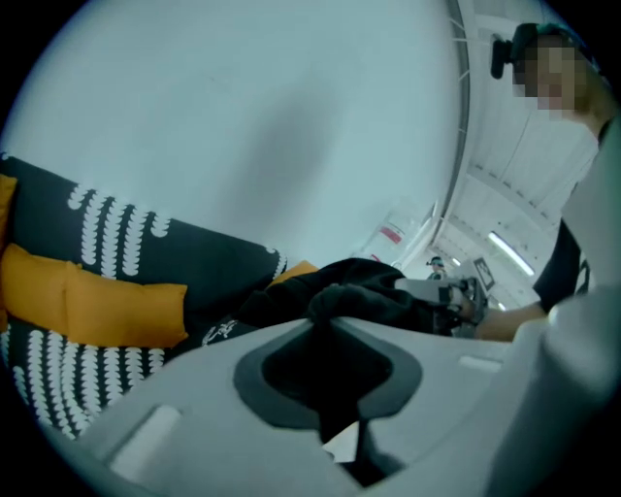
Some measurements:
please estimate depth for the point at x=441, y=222 About 370 centimeters from the camera.
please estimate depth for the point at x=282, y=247 About 74 centimeters from the camera.
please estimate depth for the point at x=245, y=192 About 48 centimeters from the camera.
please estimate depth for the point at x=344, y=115 About 49 centimeters from the camera.
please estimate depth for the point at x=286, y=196 About 59 centimeters from the camera.
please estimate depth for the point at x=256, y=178 About 47 centimeters from the camera.
